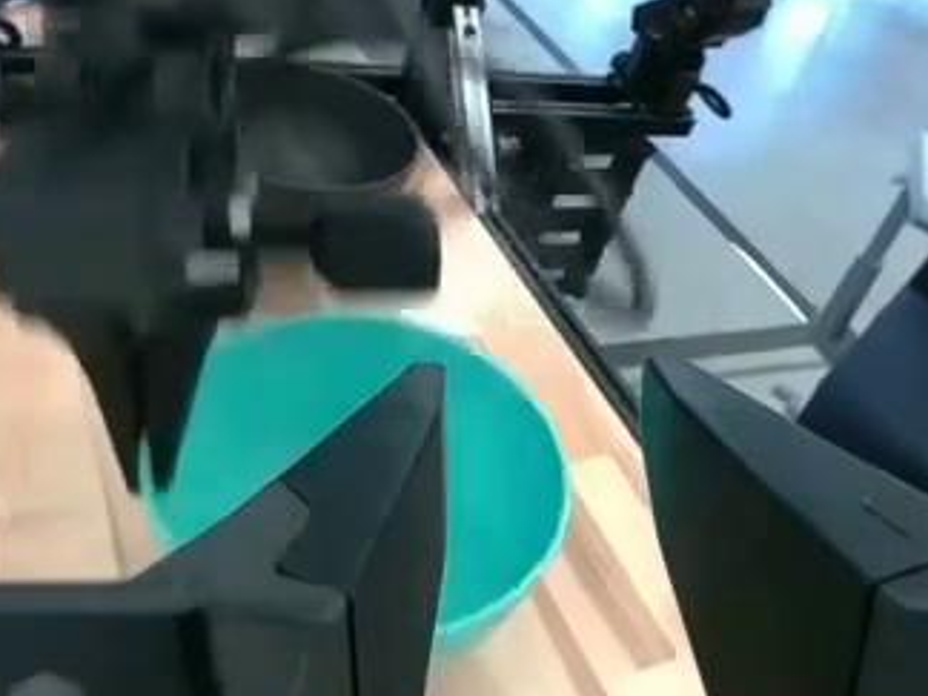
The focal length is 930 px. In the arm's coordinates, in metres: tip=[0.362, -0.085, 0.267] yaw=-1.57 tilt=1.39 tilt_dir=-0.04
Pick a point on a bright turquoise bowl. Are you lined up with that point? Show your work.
Bright turquoise bowl: at (296, 370)
Going straight down, the gripper lands: below the picture
Error right in the picture ≈ -0.034 m
Error up in the picture ≈ 0.227 m
Picture right, in the arm's axes = (cos(yaw), sin(yaw)) = (cos(-1.57), sin(-1.57)) = (0.001, -1.000)
Picture up, in the arm's axes = (-sin(yaw), cos(yaw)) = (1.000, 0.001)
Move = error right × picture right + error up × picture up = -0.034 × (0.001, -1.000) + 0.227 × (1.000, 0.001) = (0.227, 0.034) m
Goal = tip + move = (0.362, -0.085) + (0.227, 0.034) = (0.589, -0.051) m
Length of the move = √(0.227² + 0.034²) = 0.230 m
Lined up (within 0.02 m)? 0.230 ≥ 0.02, so no
